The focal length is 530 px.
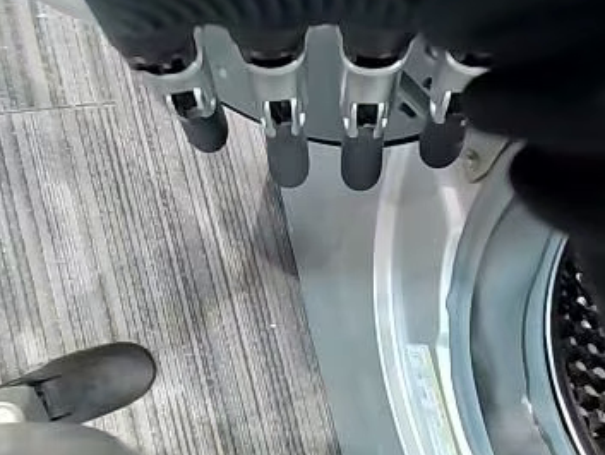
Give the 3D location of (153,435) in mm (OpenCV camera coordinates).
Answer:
(-142, 199, 519)

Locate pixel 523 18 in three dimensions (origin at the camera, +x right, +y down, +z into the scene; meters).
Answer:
(0.026, -0.024, 0.062)

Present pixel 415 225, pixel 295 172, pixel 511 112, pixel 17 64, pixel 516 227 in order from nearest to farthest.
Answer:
1. pixel 511 112
2. pixel 295 172
3. pixel 516 227
4. pixel 415 225
5. pixel 17 64

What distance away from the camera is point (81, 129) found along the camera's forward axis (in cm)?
53.4

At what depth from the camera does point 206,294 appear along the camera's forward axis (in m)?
0.547

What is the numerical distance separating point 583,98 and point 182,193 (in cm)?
51.4

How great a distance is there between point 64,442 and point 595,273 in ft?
0.621

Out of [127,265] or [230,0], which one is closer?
[230,0]

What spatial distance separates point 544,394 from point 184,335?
341 mm

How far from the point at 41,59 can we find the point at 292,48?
0.480m

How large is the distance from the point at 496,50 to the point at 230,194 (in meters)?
0.507

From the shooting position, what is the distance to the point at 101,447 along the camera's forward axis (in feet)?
0.659

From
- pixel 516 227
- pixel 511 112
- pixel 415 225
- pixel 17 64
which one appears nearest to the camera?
pixel 511 112

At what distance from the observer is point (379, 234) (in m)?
0.435

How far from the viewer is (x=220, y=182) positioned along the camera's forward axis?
0.564 m

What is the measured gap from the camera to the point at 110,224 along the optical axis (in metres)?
0.531

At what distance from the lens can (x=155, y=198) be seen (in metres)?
0.545

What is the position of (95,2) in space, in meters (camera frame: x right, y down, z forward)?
(-0.034, -0.037, 0.093)

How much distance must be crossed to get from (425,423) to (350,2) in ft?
1.326

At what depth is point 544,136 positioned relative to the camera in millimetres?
70

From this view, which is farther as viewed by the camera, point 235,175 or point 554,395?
point 235,175

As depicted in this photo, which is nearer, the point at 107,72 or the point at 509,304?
the point at 509,304

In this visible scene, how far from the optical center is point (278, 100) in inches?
6.15
